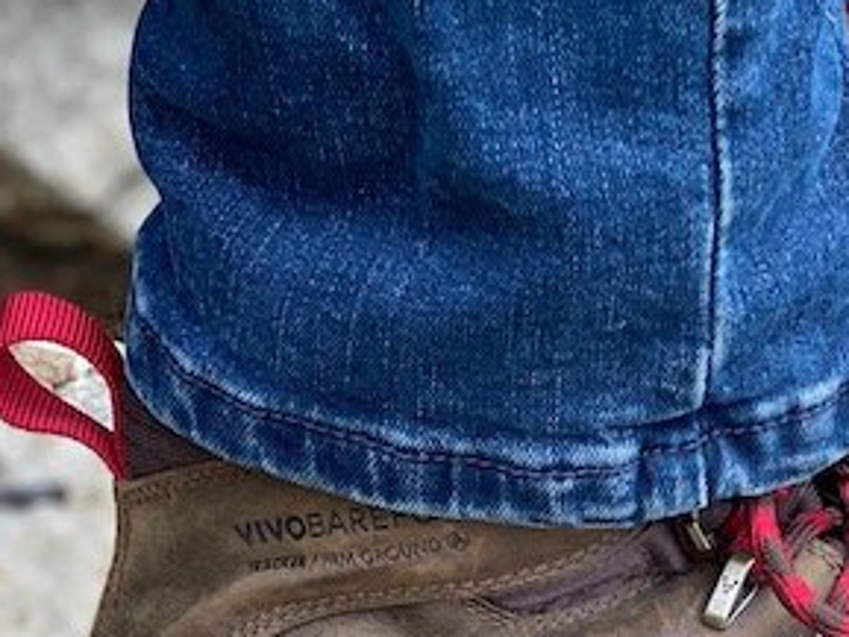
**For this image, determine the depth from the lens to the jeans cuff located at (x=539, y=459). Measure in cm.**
Roughly 60.8 centimeters

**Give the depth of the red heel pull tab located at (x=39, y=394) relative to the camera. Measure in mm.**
Roughly 644 millimeters

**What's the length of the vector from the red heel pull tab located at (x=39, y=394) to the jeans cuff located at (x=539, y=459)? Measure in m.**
Roughly 0.099 meters

